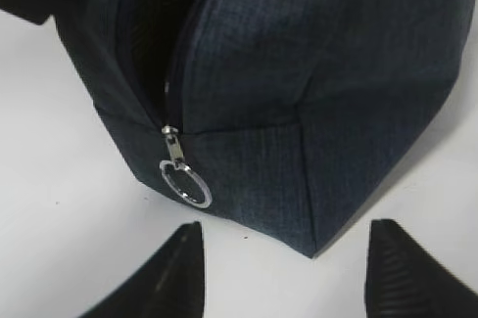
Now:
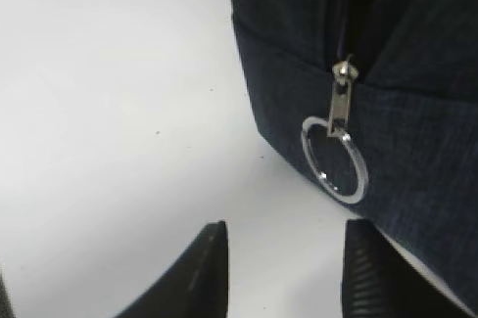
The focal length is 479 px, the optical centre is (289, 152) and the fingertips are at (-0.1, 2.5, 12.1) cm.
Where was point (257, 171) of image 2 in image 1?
[145, 208]
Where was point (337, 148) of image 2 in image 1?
[185, 175]
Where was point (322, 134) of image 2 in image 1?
[173, 170]
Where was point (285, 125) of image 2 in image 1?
[151, 170]
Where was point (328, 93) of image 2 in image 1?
[165, 145]
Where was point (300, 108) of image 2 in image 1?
[154, 156]
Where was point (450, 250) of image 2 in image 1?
[276, 220]
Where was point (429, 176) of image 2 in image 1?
[245, 177]
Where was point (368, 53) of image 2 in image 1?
[177, 117]
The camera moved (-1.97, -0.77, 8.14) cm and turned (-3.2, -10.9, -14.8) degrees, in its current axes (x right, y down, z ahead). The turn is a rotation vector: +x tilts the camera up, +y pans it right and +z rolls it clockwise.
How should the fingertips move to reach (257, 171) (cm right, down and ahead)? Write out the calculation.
In image 1: (145, 208)
Lens distortion: small
With the camera's turn undone = (145, 208) rotated by (3.2, 10.9, 14.8) degrees = (234, 154)
Shift in x = 234 - 257 = -23 px
Pixels from centre = 234 - 289 = -55 px
Depth = (focal length · move right - pixels from centre · move ahead) / shift = (479 · (-1.97) - (-55) · 8.14) / (-23) = (-943.63 - (-447.7)) / (-23) = -495.93 / (-23) = 21.6 cm
Right of the camera = (x - centre x) · depth / focal length = (257 - 289) · 21.6 / 479 = -1.4 cm
Down from the camera = (y - centre y) · depth / focal length = (171 - 152) · 21.6 / 479 = 0.9 cm
From the fingertips = (right, down, depth) - fingertips = (-1.4, 0.9, 21.6) - (-0.1, 2.5, 12.1) = (-1.3, -1.6, 9.5) cm
If I closed now, would that point be between the fingertips? no
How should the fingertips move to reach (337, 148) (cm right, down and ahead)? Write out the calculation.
In image 1: (185, 175)
Lens distortion: small
With the camera's turn undone = (185, 175) rotated by (3.2, 10.9, 14.8) degrees = (278, 133)
Shift in x = 278 - 337 = -59 px
Pixels from centre = 278 - 289 = -11 px
Depth = (focal length · move right - pixels from centre · move ahead) / shift = (479 · (-1.97) - (-11) · 8.14) / (-59) = (-943.63 - (-89.54)) / (-59) = -854.09 / (-59) = 14.5 cm
Right of the camera = (x - centre x) · depth / focal length = (337 - 289) · 14.5 / 479 = 1.5 cm
Down from the camera = (y - centre y) · depth / focal length = (148 - 152) · 14.5 / 479 = -0.1 cm
From the fingertips = (right, down, depth) - fingertips = (1.5, -0.1, 14.5) - (-0.1, 2.5, 12.1) = (1.6, -2.6, 2.4) cm
If I closed now, would that point be between the fingertips? no
